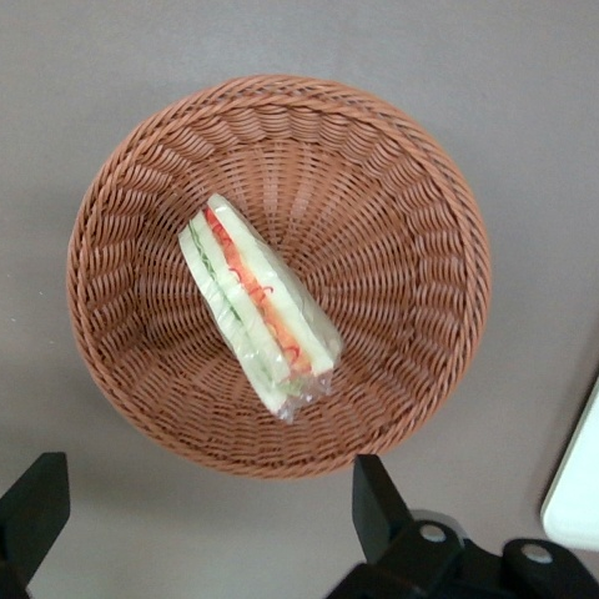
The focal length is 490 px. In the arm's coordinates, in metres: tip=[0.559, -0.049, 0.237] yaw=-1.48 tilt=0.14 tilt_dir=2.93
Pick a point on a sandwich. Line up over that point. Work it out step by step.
Sandwich: pixel (258, 303)
Spot straight below the gripper: (238, 323)
Gap right in the image ~ 0.012 m
Gap up in the image ~ 0.012 m
Image right, in the arm's axes = (cos(yaw), sin(yaw)) = (cos(-1.48), sin(-1.48)) = (0.091, -0.996)
Image up, in the arm's axes = (-sin(yaw), cos(yaw)) = (0.996, 0.091)
Move = gap right * image right + gap up * image up = 0.012 * (0.091, -0.996) + 0.012 * (0.996, 0.091) = (0.013, -0.011) m
Target = tip + move = (0.559, -0.049) + (0.013, -0.011) = (0.572, -0.060) m
Length of the move = sqrt(0.013**2 + (-0.011)**2) = 0.017 m
Lined up already (within 0.02 m)? 0.017 < 0.02, so yes
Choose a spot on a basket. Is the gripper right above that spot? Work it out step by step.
Basket: pixel (397, 250)
Spot straight below the gripper: (238, 323)
Gap right in the image ~ 0.115 m
Gap up in the image ~ 0.030 m
Image right, in the arm's axes = (cos(yaw), sin(yaw)) = (cos(-1.48), sin(-1.48)) = (0.091, -0.996)
Image up, in the arm's axes = (-sin(yaw), cos(yaw)) = (0.996, 0.091)
Move = gap right * image right + gap up * image up = 0.115 * (0.091, -0.996) + 0.030 * (0.996, 0.091) = (0.040, -0.112) m
Target = tip + move = (0.559, -0.049) + (0.040, -0.112) = (0.599, -0.161) m
Length of the move = sqrt(0.040**2 + (-0.112)**2) = 0.119 m
Lined up (within 0.02 m)? 0.119 >= 0.02, so no
